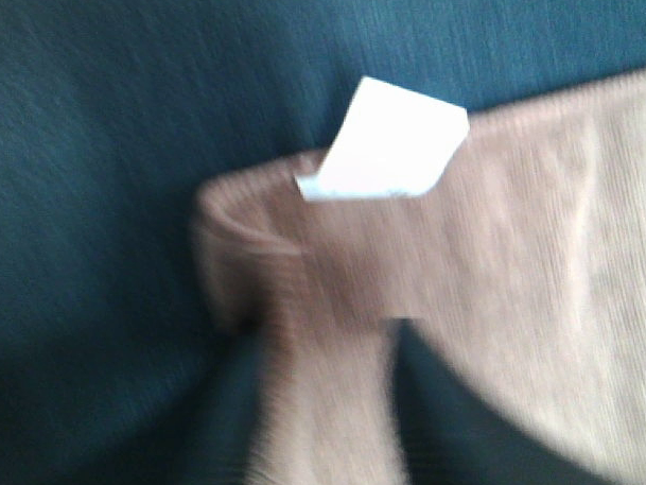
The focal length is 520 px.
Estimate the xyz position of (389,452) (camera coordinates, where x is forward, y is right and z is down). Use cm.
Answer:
(14.0, 1.7, 5.5)

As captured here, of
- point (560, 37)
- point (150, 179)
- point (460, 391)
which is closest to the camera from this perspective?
point (460, 391)

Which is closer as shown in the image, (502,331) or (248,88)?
(248,88)

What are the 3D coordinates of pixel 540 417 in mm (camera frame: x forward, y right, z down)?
(152, 62, 50)

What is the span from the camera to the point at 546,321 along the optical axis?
149mm

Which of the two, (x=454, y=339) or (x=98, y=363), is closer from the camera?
(x=98, y=363)

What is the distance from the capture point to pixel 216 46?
0.115m

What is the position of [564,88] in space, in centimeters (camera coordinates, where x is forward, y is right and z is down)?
(14.2, 6.6, -4.2)

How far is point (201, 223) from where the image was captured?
0.119 meters

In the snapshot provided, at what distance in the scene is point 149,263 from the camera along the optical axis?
117mm

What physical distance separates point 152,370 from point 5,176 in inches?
2.02

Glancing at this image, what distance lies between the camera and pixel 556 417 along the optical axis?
0.506 feet

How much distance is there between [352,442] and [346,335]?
0.028 m

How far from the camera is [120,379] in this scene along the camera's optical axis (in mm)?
119

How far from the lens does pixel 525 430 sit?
0.078m

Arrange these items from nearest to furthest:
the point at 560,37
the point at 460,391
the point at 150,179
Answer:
the point at 460,391, the point at 150,179, the point at 560,37

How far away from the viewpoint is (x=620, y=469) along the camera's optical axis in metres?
0.165

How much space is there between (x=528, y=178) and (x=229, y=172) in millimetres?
80

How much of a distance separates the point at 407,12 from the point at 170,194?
0.072 m

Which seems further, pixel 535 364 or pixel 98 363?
pixel 535 364

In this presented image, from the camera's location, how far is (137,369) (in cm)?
11.9

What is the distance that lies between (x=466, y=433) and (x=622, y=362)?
0.110m

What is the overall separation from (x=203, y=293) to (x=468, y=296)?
0.227 ft
